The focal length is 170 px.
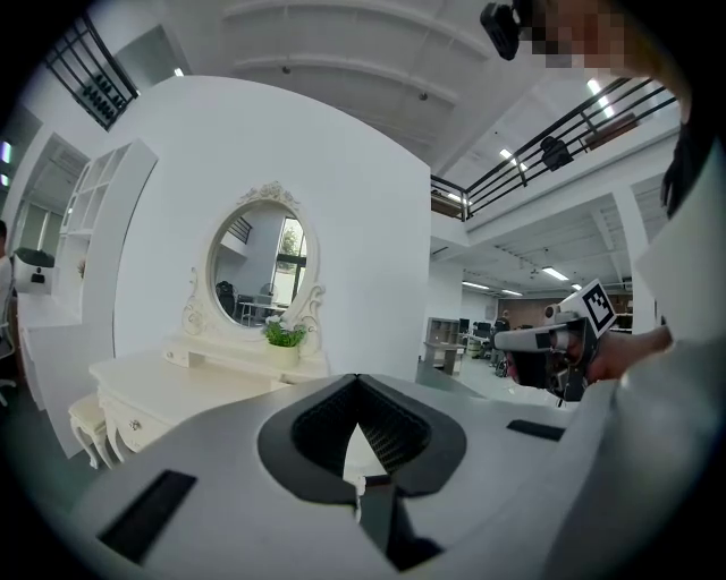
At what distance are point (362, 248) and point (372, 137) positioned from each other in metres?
0.789

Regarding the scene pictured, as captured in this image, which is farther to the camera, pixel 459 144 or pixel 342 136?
pixel 459 144

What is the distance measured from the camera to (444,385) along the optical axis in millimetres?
2802

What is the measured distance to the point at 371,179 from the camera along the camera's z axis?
0.850 metres

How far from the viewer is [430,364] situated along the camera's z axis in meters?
3.943

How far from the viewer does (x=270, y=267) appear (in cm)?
73.0

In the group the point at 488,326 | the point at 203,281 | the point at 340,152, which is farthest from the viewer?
the point at 488,326

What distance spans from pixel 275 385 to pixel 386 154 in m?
1.296

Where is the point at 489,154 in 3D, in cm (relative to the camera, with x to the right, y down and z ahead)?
(308.7, -330.6, 290.7)

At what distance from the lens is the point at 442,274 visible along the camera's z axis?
4433 mm

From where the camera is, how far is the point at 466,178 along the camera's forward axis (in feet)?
12.360

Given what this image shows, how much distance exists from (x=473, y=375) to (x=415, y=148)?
6.267 meters

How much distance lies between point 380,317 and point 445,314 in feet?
13.825

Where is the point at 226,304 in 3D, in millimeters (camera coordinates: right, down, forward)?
(-630, 63, 674)

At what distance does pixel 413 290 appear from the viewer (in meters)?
0.854

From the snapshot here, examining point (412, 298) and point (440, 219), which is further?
point (440, 219)

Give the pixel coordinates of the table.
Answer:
(159, 383)

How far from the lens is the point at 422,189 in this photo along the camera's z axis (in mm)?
921
